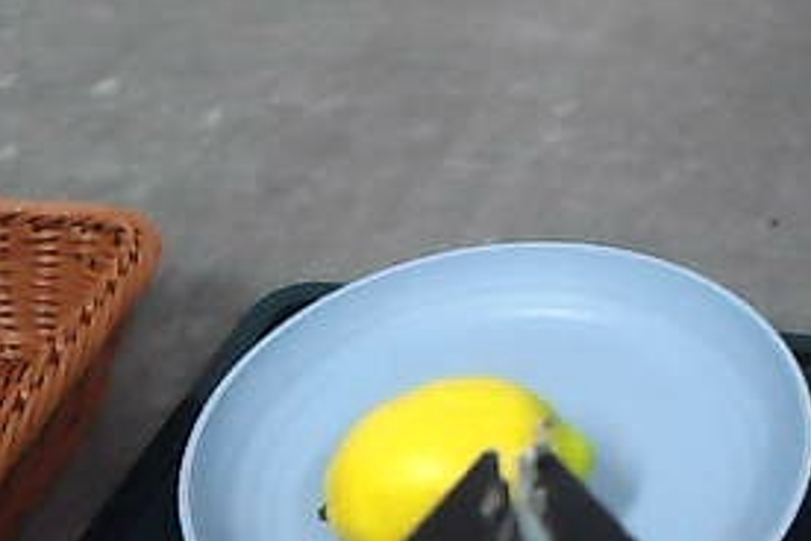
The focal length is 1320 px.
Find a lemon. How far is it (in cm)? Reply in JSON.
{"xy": [404, 457], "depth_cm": 37.1}
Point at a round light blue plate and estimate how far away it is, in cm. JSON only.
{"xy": [689, 398], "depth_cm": 43.7}
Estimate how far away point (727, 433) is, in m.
0.42
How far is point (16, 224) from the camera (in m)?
0.48
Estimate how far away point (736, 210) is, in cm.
54.8
